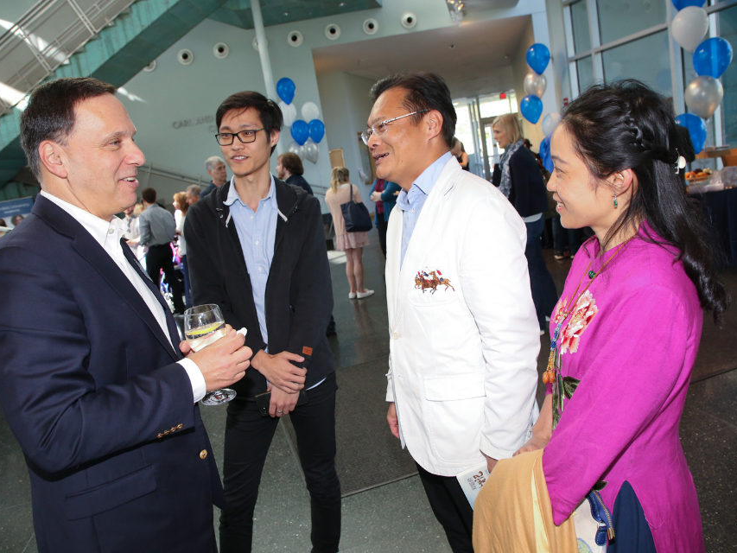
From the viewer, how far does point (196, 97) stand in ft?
39.7

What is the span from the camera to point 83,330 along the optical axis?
3.32 ft

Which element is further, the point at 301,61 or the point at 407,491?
the point at 301,61

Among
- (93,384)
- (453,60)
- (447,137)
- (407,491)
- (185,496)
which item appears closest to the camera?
(93,384)

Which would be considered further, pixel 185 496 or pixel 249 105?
pixel 249 105

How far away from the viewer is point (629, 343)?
93cm

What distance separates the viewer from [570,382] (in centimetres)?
112

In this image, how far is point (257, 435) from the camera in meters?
1.76

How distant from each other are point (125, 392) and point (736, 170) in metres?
6.75

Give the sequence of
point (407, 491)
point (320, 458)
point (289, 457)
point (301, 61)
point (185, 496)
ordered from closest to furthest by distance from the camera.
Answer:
point (185, 496) < point (320, 458) < point (407, 491) < point (289, 457) < point (301, 61)

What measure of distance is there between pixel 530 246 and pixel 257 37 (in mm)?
8086

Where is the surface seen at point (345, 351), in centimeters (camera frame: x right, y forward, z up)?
(-21, 452, -68)

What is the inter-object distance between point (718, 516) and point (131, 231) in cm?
713

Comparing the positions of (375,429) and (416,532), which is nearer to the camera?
(416,532)

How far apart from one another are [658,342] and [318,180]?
1185 centimetres

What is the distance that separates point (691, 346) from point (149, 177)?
13224 mm

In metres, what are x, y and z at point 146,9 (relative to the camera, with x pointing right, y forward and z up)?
(-3.96, 8.80, 4.77)

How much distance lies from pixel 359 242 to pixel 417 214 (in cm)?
441

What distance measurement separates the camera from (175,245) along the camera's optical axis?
738 centimetres

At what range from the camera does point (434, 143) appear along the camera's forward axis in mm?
1515

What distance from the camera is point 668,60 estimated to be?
8.46 metres

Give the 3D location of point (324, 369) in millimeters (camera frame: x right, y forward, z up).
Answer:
(-165, 1860, -346)

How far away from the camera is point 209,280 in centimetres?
183
